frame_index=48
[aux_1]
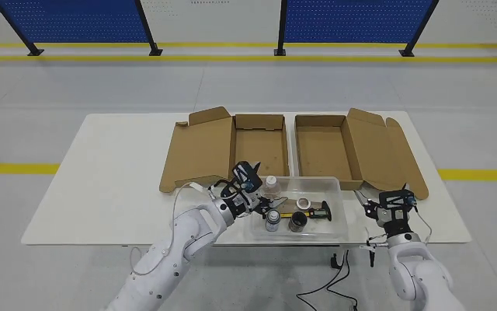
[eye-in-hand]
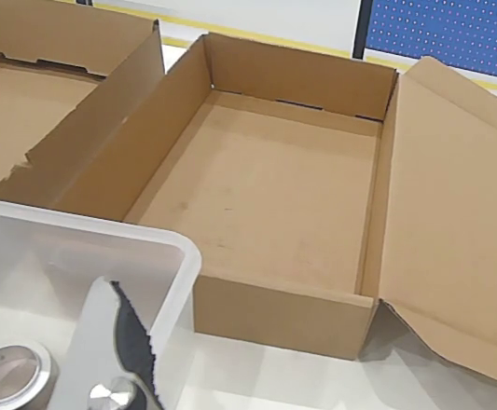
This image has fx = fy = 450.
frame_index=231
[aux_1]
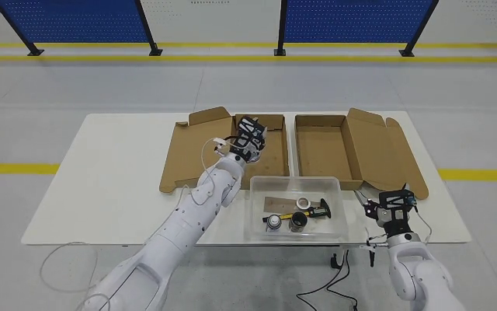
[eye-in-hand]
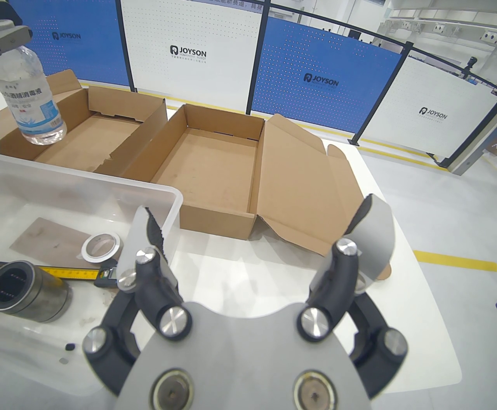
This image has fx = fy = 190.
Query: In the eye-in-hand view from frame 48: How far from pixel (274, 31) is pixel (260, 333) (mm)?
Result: 2453 mm
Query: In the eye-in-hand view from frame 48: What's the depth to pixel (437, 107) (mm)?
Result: 442 mm
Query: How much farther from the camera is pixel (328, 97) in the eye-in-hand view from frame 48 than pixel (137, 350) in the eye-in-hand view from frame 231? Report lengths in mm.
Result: 449 mm
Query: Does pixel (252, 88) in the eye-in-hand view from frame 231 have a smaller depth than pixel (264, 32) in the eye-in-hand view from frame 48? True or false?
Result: true
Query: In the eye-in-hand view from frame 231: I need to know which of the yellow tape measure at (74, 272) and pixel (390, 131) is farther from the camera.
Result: pixel (390, 131)
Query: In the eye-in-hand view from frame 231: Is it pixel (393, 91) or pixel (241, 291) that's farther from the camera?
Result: pixel (393, 91)
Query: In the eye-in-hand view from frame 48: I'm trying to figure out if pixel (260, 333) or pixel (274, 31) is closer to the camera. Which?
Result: pixel (260, 333)
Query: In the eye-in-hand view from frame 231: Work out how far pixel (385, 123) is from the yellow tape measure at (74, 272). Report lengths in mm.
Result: 3003 mm
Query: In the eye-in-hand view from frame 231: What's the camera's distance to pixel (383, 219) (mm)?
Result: 82 mm
